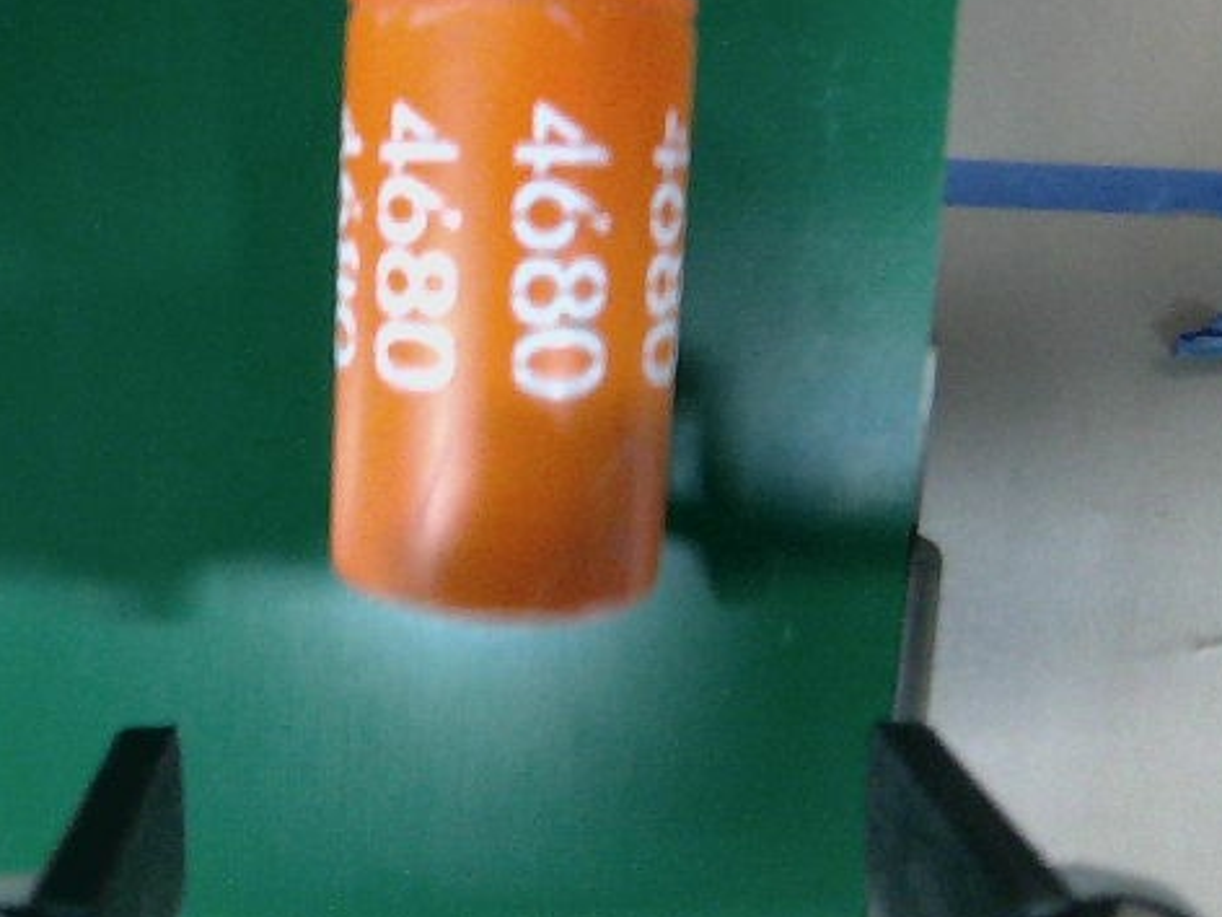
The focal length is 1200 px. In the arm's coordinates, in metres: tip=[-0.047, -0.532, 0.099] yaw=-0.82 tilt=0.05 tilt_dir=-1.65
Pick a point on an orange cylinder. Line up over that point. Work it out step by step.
Orange cylinder: pixel (519, 97)
Going straight down, the gripper lands at: (508, 649)
Gap right in the image ≈ -0.002 m
Gap up in the image ≈ 0.085 m
Image right, in the arm's axes = (cos(yaw), sin(yaw)) = (cos(-0.82), sin(-0.82)) = (0.682, -0.731)
Image up, in the arm's axes = (-sin(yaw), cos(yaw)) = (0.731, 0.682)
Move = gap right · image right + gap up · image up = -0.002 · (0.682, -0.731) + 0.085 · (0.731, 0.682) = (0.061, 0.059) m
Target = tip + move = (-0.047, -0.532) + (0.061, 0.059) = (0.014, -0.473) m
Length of the move = √(0.061² + 0.059²) = 0.085 m
Lined up before moving (within 0.02 m)? 0.085 ≥ 0.02, so no
